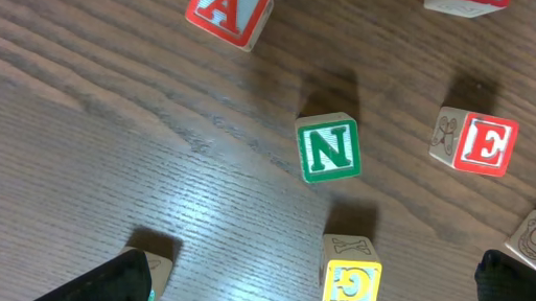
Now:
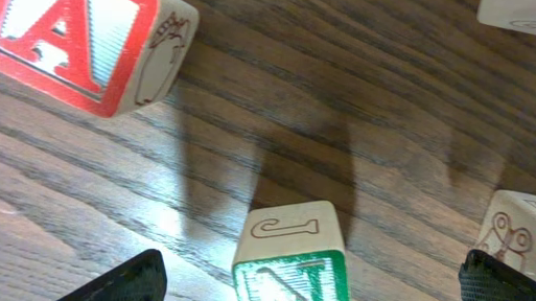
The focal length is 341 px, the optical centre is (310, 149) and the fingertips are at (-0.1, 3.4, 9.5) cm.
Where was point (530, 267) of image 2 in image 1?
[455, 137]
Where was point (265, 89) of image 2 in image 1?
[307, 46]
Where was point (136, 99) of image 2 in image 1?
[250, 42]
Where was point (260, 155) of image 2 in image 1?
[304, 85]
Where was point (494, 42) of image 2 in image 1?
[434, 19]
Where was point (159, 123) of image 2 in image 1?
[246, 65]
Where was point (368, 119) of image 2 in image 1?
[365, 63]
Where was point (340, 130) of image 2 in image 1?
[349, 70]
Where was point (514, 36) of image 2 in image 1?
[444, 15]
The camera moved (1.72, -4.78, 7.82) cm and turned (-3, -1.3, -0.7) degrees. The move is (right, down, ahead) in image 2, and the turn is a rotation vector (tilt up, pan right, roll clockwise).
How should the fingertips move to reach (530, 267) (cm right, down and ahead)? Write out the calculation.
Match in image 1: (455, 137)
Lens distortion: small
Without the rotation = (455, 137) rotated by (3, 1.3, 0.7) degrees = (465, 121)
Shift in y = 121 - 267 = -146 px
Pixels from centre = 121 - 149 = -28 px
Depth = (focal length · move down - pixels from centre · move ahead) / shift = (341 · (-4.78) - (-28) · 7.82) / (-146) = (-1629.98 - (-218.96)) / (-146) = -1411.02 / (-146) = 9.7 cm
Right of the camera = (x - centre x) · depth / focal length = (530 - 310) · 9.7 / 341 = 6.3 cm
Down from the camera = (y - centre y) · depth / focal length = (267 - 149) · 9.7 / 341 = 3.4 cm
From the fingertips = (right, down, depth) - fingertips = (6.3, 3.4, 9.7) - (-0.1, 3.4, 9.5) = (6.4, 0.0, 0.2) cm
Between the fingers? no
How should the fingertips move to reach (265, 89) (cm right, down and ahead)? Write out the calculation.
Match in image 1: (307, 46)
Lens distortion: small
Without the rotation = (307, 46) rotated by (3, 1.3, 0.7) degrees = (316, 26)
Shift in y = 26 - 89 = -63 px
Pixels from centre = 26 - 149 = -123 px
Depth = (focal length · move down - pixels from centre · move ahead) / shift = (341 · (-4.78) - (-123) · 7.82) / (-63) = (-1629.98 - (-961.86)) / (-63) = -668.12 / (-63) = 10.6 cm
Right of the camera = (x - centre x) · depth / focal length = (265 - 310) · 10.6 / 341 = -1.4 cm
Down from the camera = (y - centre y) · depth / focal length = (89 - 149) · 10.6 / 341 = -1.9 cm
From the fingertips = (right, down, depth) - fingertips = (-1.4, -1.9, 10.6) - (-0.1, 3.4, 9.5) = (-1.3, -5.3, 1.1) cm
Between the fingers? no
